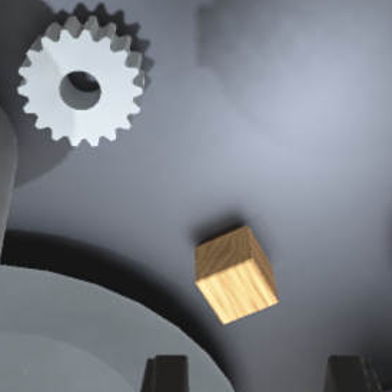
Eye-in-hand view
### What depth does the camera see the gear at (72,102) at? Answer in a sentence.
From the viewpoint of this photo, the gear at (72,102) is 20.7 cm away.

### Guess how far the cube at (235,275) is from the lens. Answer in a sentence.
In this image, the depth of the cube at (235,275) is roughly 22.9 cm.

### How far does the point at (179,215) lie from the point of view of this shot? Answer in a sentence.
The distance from the camera to the point at (179,215) comes out to 24.2 cm.

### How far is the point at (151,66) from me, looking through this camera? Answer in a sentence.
The z-distance from the camera to the point at (151,66) is 21.3 cm.

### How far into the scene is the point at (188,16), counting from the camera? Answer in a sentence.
The camera is separated from the point at (188,16) by 20.4 cm.

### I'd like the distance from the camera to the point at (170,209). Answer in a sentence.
In this image, the depth of the point at (170,209) is roughly 24.1 cm.

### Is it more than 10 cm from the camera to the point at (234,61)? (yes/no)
yes

